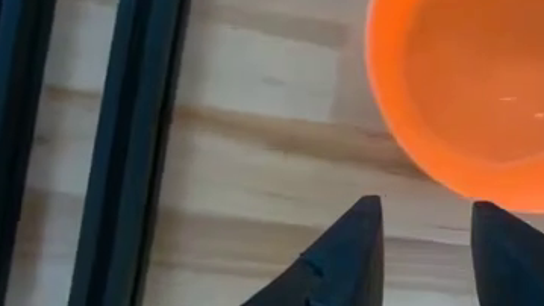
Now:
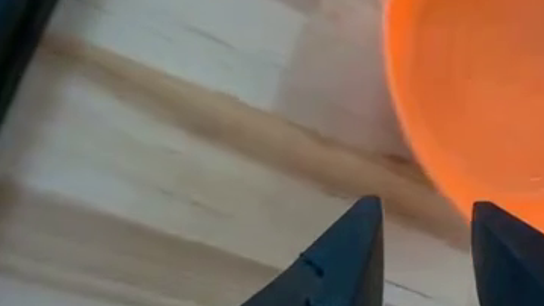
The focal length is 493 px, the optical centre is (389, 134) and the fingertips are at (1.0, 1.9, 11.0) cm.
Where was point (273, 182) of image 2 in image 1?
[344, 173]
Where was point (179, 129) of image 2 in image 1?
[272, 150]
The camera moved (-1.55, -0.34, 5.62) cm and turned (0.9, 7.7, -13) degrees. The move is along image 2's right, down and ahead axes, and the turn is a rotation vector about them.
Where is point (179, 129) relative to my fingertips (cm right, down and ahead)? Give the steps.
In image 1: (272, 150)
Lens distortion: small, but there's too little parallax to triangulate reliably
Estimated depth ≈ 14.7 cm
Right of the camera = (x − centre x) × depth ÷ focal length = (179 − 389) × 14.7 ÷ 493 = -6.3 cm
Down from the camera = (y − centre y) × depth ÷ focal length = (129 − 134) × 14.7 ÷ 493 = -0.1 cm
Offset = (right, down, depth) − fingertips = (-6.3, -0.1, 14.7) − (1.0, 1.9, 11.0) = (-7.3, -2.0, 3.7) cm
Between the fingers? no
